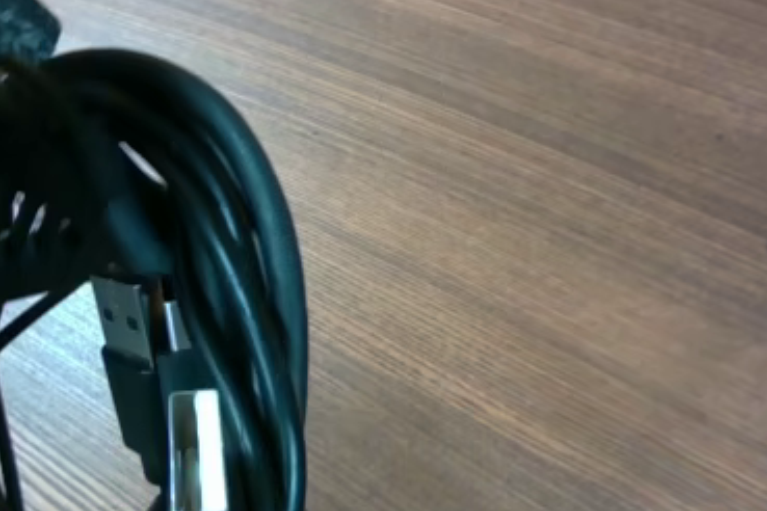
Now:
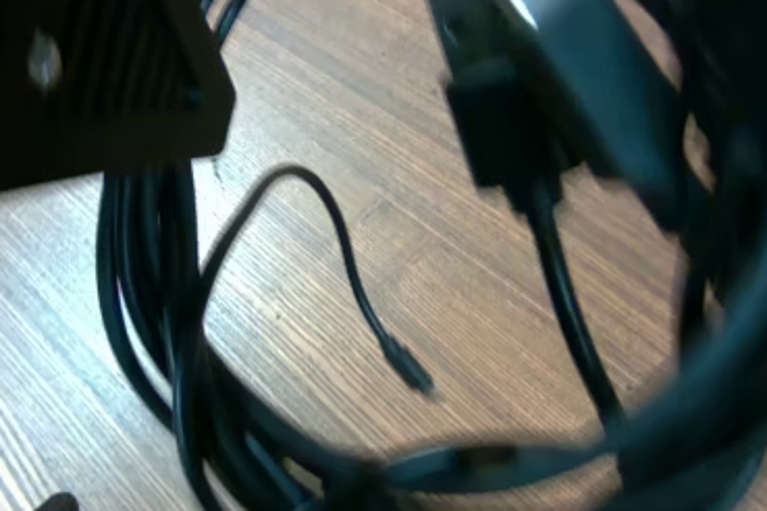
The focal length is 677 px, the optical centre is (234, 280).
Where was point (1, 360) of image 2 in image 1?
out of view
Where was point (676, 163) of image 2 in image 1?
moved
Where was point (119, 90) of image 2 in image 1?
moved
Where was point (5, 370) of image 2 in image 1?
out of view
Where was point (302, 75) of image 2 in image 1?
out of view
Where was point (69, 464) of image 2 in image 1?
out of view
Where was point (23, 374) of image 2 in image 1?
out of view
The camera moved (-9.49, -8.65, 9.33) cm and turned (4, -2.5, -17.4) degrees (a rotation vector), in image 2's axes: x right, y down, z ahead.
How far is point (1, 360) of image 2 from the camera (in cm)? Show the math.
Match in image 1: out of view, so can't triangulate
Depth by eye ≈ 34.7 cm
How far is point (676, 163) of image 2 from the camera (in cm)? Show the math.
Match in image 1: it moved, so can't triangulate
Depth by eye ≈ 7.9 cm
